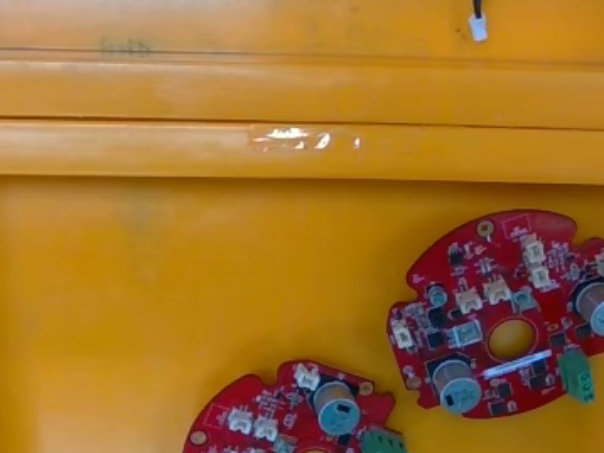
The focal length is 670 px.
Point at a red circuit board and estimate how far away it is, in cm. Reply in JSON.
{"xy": [473, 280], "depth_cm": 24.9}
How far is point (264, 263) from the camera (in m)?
0.259
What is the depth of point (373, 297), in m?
0.264
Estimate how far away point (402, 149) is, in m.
0.184
